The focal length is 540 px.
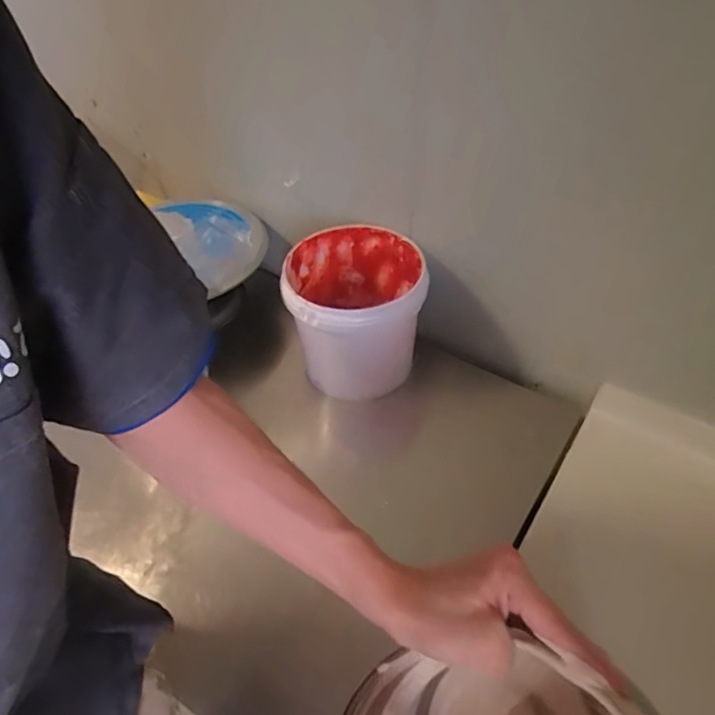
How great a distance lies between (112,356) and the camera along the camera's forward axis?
304 millimetres

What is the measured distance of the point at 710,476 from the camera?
2.343ft

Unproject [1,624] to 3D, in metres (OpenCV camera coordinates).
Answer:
(-0.164, 0.123, 0.248)

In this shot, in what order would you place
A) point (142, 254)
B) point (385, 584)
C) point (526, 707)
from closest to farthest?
1. point (142, 254)
2. point (385, 584)
3. point (526, 707)

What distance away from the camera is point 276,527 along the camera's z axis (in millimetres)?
372

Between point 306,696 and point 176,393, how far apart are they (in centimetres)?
41.1

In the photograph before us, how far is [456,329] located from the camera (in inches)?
33.51

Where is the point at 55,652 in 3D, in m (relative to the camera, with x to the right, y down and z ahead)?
(-0.204, 0.199, 0.365)

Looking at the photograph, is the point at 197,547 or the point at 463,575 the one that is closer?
the point at 463,575

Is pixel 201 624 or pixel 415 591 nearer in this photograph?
pixel 415 591

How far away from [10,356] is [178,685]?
1.633 ft

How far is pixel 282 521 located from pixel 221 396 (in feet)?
0.33

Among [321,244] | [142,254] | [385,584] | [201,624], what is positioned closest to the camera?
[142,254]

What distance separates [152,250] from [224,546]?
18.60 inches

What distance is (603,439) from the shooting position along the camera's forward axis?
2.554 ft

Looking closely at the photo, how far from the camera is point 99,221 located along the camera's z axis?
28.6cm

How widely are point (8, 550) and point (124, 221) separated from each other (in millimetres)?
179

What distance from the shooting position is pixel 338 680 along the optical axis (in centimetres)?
59.4

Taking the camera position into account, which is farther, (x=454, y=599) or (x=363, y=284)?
(x=363, y=284)

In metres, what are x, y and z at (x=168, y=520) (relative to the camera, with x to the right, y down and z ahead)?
(-0.245, 0.211, 0.698)

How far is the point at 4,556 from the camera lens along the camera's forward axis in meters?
0.24

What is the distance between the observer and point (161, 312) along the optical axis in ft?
1.09

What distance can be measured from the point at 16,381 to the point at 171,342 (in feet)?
0.38
